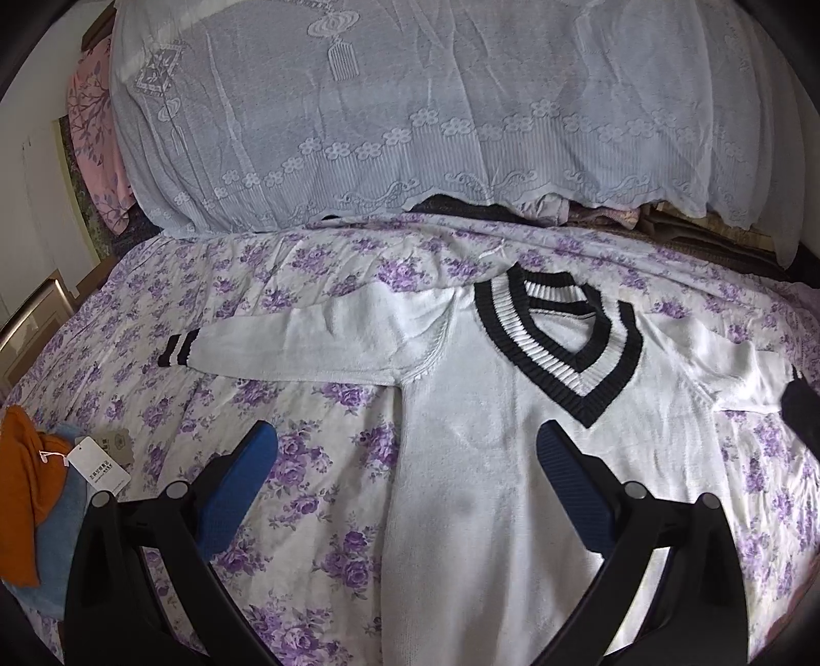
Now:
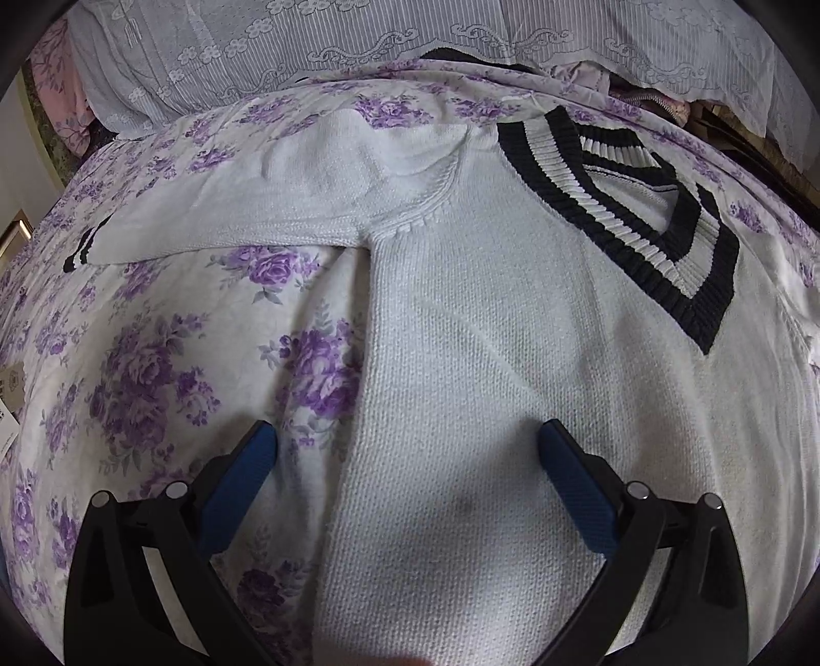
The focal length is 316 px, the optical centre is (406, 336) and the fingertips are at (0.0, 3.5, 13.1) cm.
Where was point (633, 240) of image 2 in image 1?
[551, 364]
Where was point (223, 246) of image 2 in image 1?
[318, 382]
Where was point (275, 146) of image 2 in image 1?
[332, 305]
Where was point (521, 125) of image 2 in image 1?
[490, 284]
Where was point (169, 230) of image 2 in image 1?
[275, 363]
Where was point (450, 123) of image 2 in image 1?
[443, 286]
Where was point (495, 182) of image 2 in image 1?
[469, 336]
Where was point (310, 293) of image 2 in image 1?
[371, 409]
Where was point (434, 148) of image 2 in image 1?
[433, 309]
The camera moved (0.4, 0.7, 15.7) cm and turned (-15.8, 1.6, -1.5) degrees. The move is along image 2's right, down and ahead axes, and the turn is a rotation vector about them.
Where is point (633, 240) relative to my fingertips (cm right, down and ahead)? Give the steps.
In image 1: (551, 364)
Lens distortion: too large to triangulate
Depth by eye ≈ 15.3 cm
Right of the camera ≈ 14.2 cm
Down from the camera ≈ -6.1 cm
From the fingertips = (right, down, depth) − fingertips = (14.2, -6.1, 15.3) − (0.0, 3.5, 13.1) = (14.2, -9.6, 2.2) cm
Between the fingers? no
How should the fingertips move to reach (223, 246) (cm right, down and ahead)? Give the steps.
In image 1: (318, 382)
Lens distortion: too large to triangulate
Depth by eye ≈ 14.7 cm
Right of the camera ≈ -10.1 cm
Down from the camera ≈ -4.9 cm
From the fingertips = (right, down, depth) − fingertips = (-10.1, -4.9, 14.7) − (0.0, 3.5, 13.1) = (-10.1, -8.4, 1.6) cm
Between the fingers? no
